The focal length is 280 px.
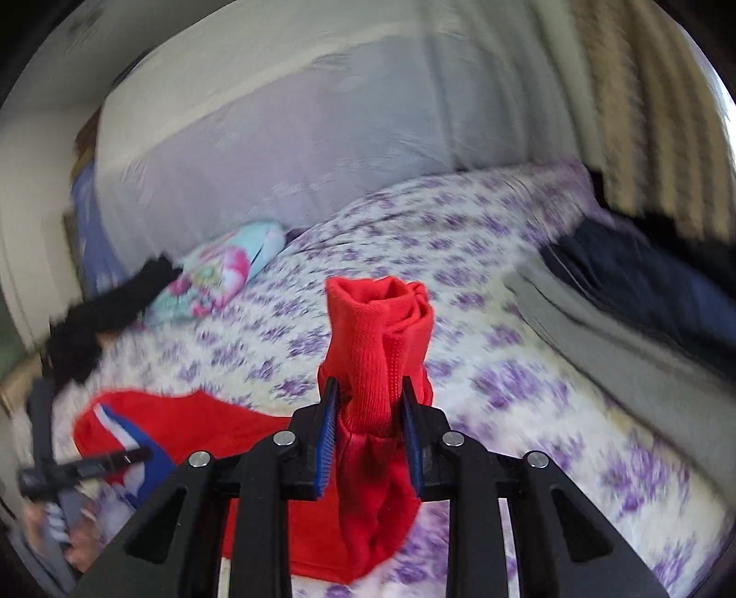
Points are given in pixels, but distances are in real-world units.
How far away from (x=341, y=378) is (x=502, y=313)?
303mm

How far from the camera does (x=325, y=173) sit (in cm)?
80.3

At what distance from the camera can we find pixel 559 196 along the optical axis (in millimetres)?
574

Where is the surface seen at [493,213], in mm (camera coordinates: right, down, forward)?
(306, -248, 623)

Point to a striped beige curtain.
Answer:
(652, 101)

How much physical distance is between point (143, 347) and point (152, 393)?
311mm

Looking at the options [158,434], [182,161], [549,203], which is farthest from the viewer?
[182,161]

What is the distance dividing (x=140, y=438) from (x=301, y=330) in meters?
0.293

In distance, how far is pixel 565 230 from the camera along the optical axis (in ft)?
1.783

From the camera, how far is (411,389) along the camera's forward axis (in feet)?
0.352

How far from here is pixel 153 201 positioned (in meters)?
0.835

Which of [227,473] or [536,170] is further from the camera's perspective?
[536,170]

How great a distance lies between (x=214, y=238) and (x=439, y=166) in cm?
83.4

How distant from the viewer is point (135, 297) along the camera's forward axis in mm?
622

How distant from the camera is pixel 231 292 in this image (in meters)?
0.630

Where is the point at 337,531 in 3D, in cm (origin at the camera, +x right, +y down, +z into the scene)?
(-2.1, 14.5, 14.7)

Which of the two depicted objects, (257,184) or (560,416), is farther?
(257,184)

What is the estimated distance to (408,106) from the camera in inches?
25.39
